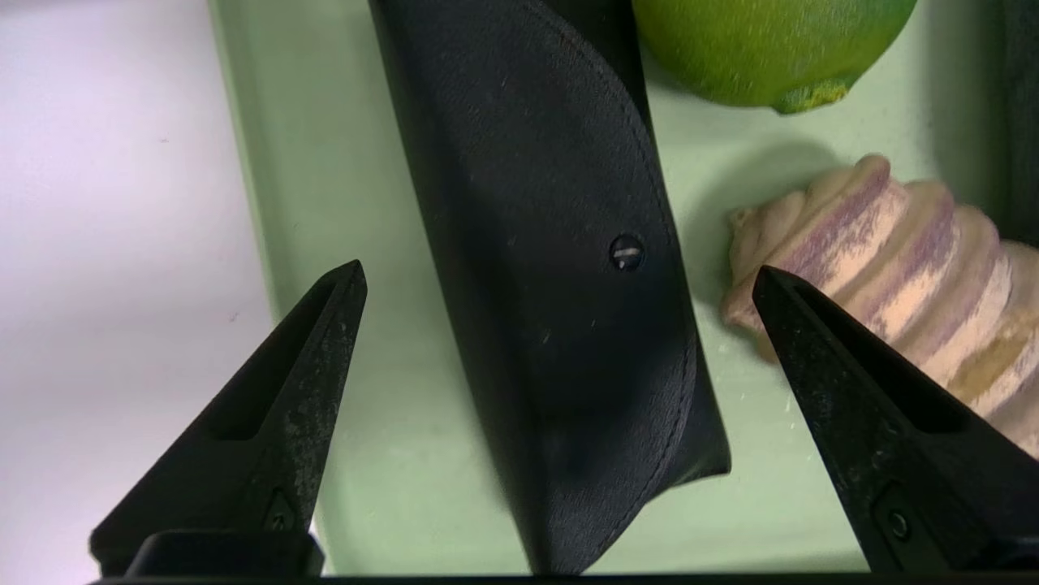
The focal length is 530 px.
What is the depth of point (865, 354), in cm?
9.2
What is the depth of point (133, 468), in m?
0.189
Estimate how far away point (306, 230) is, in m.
0.172
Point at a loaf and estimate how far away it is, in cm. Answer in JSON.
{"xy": [893, 260], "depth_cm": 12.7}
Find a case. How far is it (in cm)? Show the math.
Position in the image: (553, 202)
Edge pixels: (443, 294), (678, 238)
Apparent span = √((678 - 443)² + (294 - 238)²) = 242 px
Actual span ≈ 6.6 cm
Depth = focal length · actual span / apparent span = 530 · 6.6 / 242 = 14.5 cm
